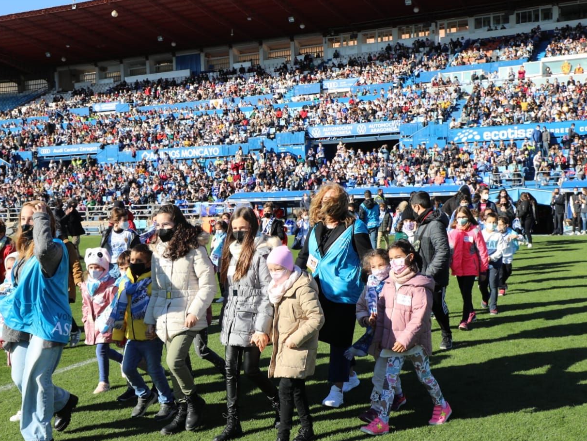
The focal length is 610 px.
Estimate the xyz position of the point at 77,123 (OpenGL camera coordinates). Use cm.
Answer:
(-1596, 711, -4480)

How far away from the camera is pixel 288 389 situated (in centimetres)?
413

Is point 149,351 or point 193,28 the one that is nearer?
point 149,351

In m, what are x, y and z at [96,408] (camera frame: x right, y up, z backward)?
(-1.66, -1.58, -5.12)

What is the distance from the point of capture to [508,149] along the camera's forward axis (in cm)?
2701

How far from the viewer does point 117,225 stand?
7.83m

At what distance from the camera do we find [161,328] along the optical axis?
442 centimetres

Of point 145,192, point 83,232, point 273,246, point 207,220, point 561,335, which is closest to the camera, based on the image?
point 273,246

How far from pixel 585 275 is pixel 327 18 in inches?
1454

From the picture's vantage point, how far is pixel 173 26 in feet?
153

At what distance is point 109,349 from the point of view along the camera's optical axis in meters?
5.63

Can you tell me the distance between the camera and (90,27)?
46015 millimetres

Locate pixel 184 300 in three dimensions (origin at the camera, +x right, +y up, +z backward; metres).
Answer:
(-0.79, -0.58, -4.42)

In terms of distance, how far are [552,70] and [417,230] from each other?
31538 millimetres

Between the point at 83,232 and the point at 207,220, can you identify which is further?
the point at 207,220

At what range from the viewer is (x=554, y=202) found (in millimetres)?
22074

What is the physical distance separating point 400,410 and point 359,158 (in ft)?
86.2

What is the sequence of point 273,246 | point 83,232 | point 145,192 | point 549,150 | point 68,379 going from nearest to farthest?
point 273,246 → point 68,379 → point 83,232 → point 549,150 → point 145,192

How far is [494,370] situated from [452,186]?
19.0 metres

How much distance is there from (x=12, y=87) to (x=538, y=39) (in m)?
46.4

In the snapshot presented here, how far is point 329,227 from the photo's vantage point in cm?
494

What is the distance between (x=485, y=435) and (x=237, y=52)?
4983 centimetres

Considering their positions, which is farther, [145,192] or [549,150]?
[145,192]
